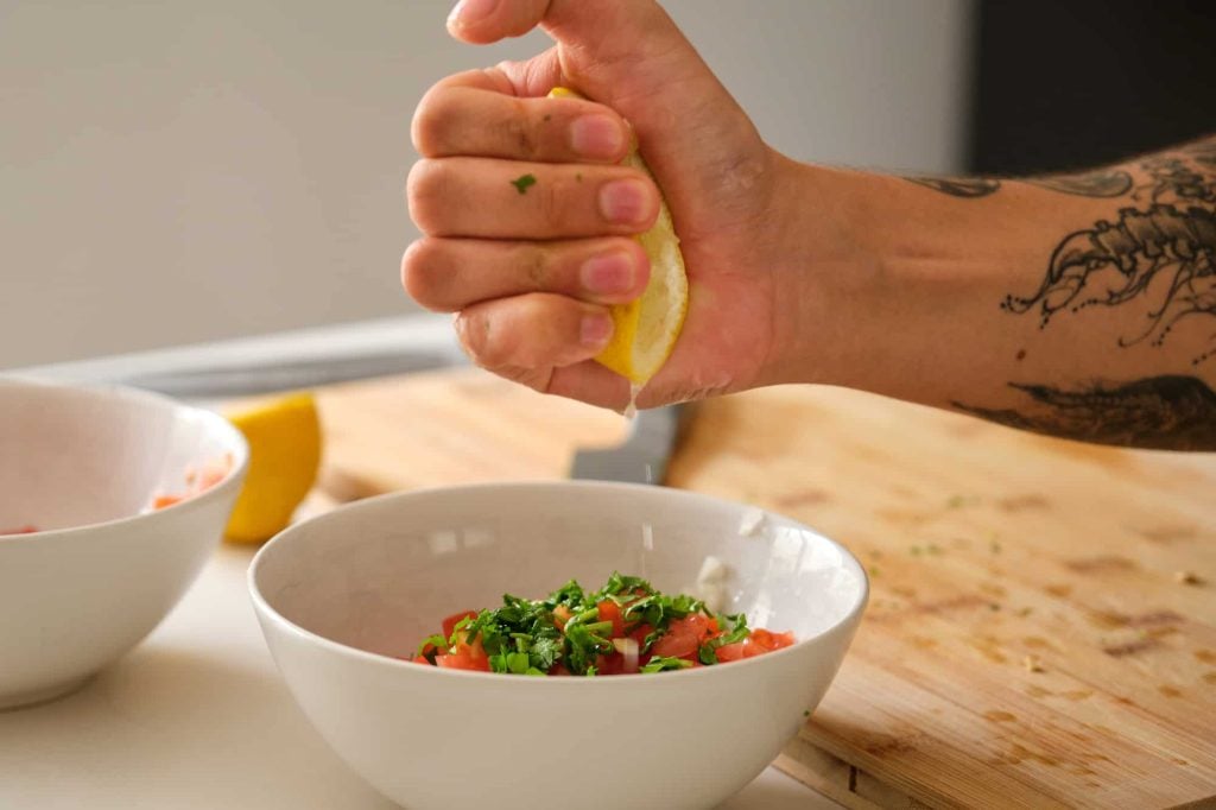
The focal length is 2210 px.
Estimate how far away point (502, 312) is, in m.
0.565
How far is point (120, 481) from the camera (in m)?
0.677
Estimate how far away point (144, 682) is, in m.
0.622
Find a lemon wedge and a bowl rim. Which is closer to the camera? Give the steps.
Lemon wedge: pixel (656, 302), depth ≈ 59.5 cm
Bowl rim: pixel (523, 678), depth ≈ 49.4 cm
Comparison: 49.4 < 59.5
Answer: bowl rim
